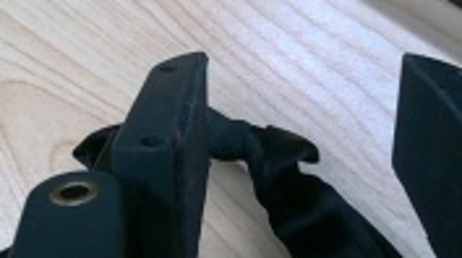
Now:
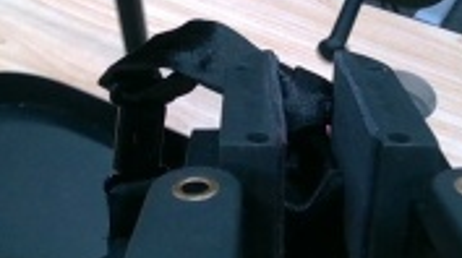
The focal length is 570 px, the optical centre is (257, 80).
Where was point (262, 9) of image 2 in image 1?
out of view
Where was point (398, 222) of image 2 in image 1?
on the gripper
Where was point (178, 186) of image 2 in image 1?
on the gripper
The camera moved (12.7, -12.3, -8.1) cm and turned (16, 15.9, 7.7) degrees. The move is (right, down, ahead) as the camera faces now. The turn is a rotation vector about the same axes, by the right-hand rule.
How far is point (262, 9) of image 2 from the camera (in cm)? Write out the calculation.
In image 1: out of view, so can't triangulate
Depth ~ 44.9 cm
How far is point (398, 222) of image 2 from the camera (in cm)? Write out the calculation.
In image 1: it moves with the camera, so can't triangulate
Depth ~ 7.8 cm
